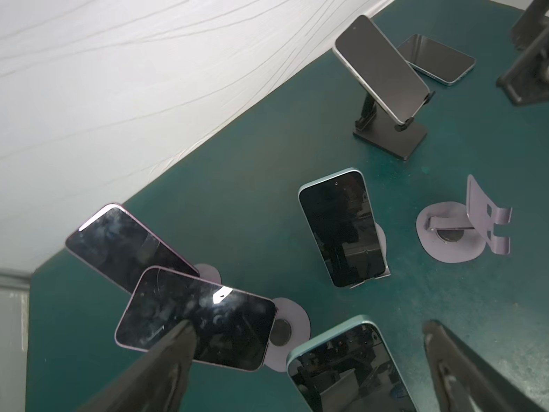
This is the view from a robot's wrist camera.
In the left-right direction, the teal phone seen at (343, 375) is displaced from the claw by 2.7 cm right.
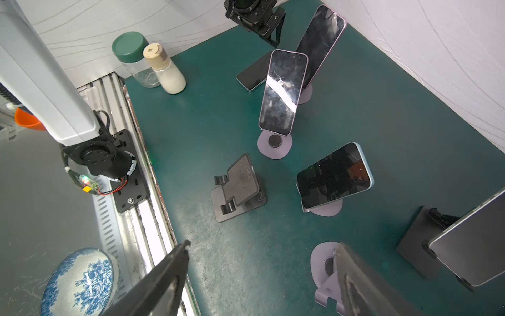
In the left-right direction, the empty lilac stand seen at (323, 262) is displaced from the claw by 12.1 cm right.
